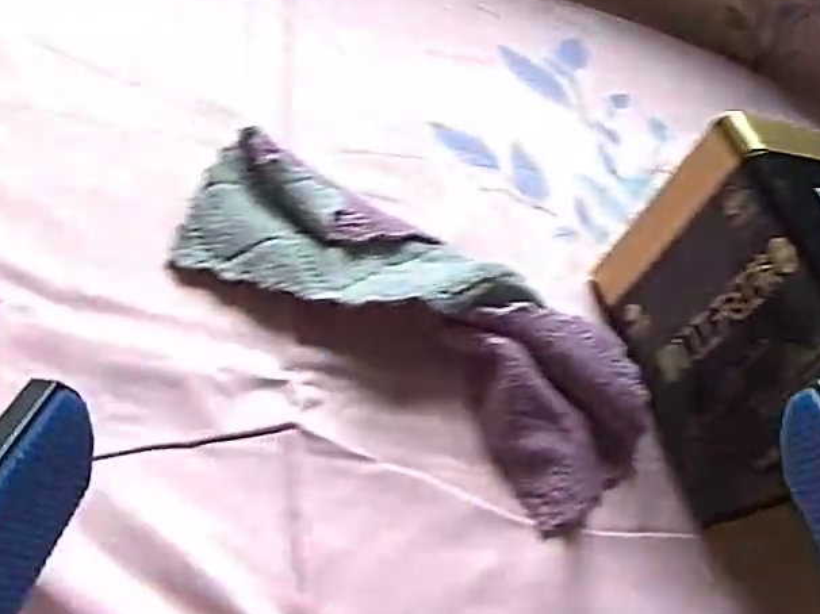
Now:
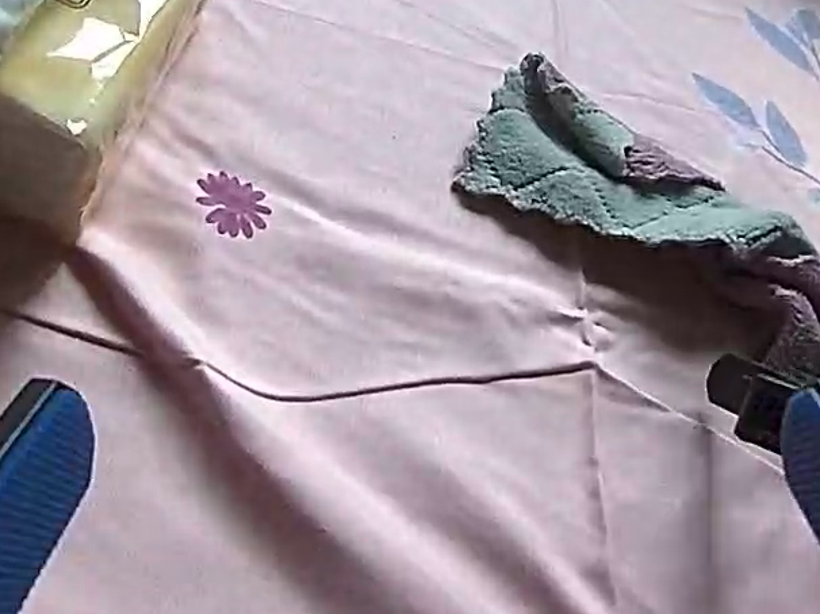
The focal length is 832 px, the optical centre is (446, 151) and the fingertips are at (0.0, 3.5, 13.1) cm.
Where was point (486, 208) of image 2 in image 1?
[200, 282]
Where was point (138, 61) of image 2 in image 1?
out of view
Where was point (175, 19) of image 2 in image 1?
out of view
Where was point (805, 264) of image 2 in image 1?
[518, 311]
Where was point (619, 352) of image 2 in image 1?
[327, 409]
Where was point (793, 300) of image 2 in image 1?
[504, 347]
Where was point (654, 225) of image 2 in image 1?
[359, 286]
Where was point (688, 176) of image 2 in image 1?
[399, 233]
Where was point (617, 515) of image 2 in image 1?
[320, 563]
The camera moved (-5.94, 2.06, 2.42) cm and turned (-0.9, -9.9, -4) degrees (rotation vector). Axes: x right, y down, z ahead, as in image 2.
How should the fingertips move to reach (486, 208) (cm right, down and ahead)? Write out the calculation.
Same point in image 1: (200, 282)
Lens distortion: too large to triangulate
Depth by eye ≈ 30.3 cm
Right of the camera = (x − centre x) × depth ÷ focal length = (486 − 446) × 30.3 ÷ 832 = 1.5 cm
Down from the camera = (y − centre y) × depth ÷ focal length = (208 − 151) × 30.3 ÷ 832 = 2.1 cm
From the fingertips = (right, down, depth) − fingertips = (1.5, 2.1, 30.3) − (0.0, 3.5, 13.1) = (1.5, -1.4, 17.2) cm
Between the fingers? no
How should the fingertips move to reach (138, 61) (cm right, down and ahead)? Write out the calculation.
Same point in image 1: out of view, so can't triangulate
Depth by eye ≈ 21.7 cm
Right of the camera ≈ -8.5 cm
Down from the camera ≈ -2.5 cm
From the fingertips = (right, down, depth) − fingertips = (-8.5, -2.5, 21.7) − (0.0, 3.5, 13.1) = (-8.5, -6.0, 8.6) cm
Between the fingers? no
